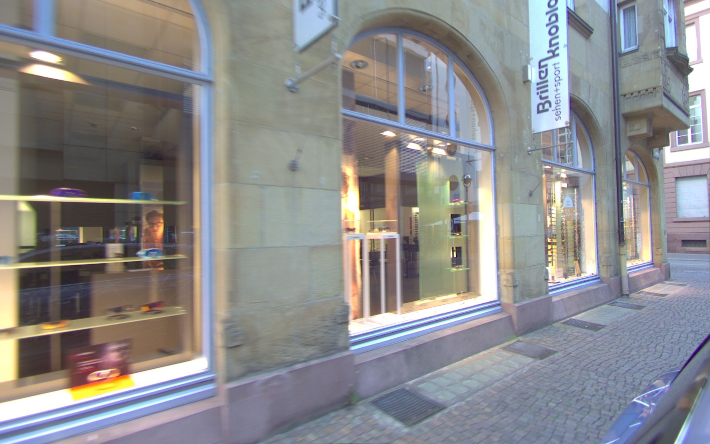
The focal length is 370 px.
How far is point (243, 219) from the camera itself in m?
2.61

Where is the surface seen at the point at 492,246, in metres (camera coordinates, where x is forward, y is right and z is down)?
(5.25, 2.03, 0.40)

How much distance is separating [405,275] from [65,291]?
390 inches

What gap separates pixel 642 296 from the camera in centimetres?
748

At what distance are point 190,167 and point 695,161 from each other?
85.4 feet

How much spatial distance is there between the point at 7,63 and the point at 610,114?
9209 mm

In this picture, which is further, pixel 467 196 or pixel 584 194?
pixel 584 194

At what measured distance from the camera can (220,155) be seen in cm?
261

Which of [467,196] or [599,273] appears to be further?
[599,273]

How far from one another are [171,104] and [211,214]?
36.5 inches

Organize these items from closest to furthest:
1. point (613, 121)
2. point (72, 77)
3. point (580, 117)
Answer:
point (72, 77), point (580, 117), point (613, 121)

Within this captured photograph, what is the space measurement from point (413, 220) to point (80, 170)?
1036 centimetres

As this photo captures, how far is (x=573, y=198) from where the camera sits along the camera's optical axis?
6.87 meters

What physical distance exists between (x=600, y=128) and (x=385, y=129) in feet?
18.7

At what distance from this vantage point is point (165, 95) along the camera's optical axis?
274 cm

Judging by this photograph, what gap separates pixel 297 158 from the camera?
2907mm

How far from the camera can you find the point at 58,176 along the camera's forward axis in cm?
1000

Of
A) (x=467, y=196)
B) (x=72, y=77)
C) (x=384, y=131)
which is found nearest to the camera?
(x=72, y=77)

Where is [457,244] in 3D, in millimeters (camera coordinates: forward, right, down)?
(5454, 1598, 374)

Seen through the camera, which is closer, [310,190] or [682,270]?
[310,190]

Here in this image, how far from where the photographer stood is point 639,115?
8250mm

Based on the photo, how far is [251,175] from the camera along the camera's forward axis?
2664 mm

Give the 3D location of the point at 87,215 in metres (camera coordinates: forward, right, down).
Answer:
(10.36, -7.42, -0.05)
